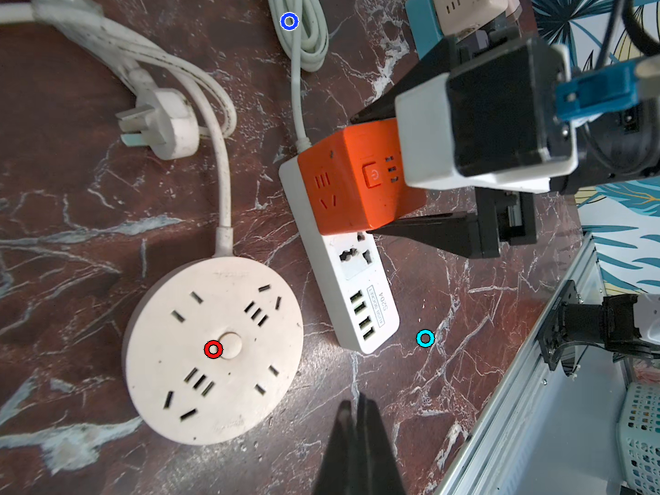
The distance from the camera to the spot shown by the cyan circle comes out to 34 cm.
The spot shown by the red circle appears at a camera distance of 19 cm.
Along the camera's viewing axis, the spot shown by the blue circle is 24 cm out.
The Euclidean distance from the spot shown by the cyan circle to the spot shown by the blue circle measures 31 cm.
